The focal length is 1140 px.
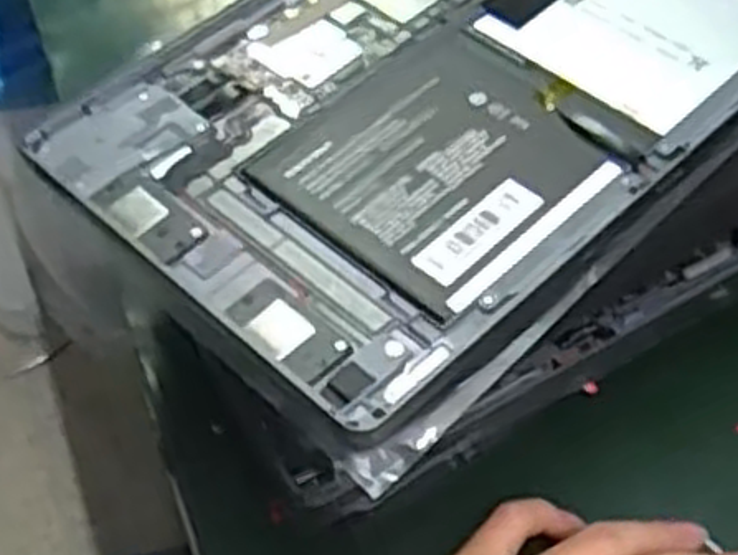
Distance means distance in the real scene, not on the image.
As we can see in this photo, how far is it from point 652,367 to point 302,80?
18.8 centimetres

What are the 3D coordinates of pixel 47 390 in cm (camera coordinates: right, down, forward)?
(-38.8, 13.8, 140.2)

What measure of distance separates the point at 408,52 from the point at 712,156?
110 mm

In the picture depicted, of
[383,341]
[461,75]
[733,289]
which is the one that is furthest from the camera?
[733,289]

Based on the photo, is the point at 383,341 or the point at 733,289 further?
the point at 733,289

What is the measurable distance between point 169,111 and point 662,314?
190 millimetres

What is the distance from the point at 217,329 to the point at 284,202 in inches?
1.98

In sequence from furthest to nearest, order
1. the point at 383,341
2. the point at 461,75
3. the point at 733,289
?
the point at 733,289, the point at 461,75, the point at 383,341

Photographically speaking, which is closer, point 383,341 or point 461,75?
point 383,341

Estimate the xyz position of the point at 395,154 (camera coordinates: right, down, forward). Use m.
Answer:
(0.009, -0.039, 0.361)

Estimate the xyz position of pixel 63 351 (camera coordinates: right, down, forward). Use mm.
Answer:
(-364, 89, 1387)

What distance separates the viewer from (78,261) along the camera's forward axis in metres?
1.34

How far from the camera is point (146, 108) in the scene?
1.265 feet

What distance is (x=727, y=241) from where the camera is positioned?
1.426ft

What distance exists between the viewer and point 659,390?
457 mm

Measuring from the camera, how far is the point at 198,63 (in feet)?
1.31

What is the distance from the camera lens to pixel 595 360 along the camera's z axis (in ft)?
1.34

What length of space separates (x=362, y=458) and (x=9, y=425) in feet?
3.92

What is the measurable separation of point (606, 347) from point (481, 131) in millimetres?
100

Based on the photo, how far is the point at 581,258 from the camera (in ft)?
1.07

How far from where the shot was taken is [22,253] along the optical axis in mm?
1382

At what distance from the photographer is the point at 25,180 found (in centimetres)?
118.6
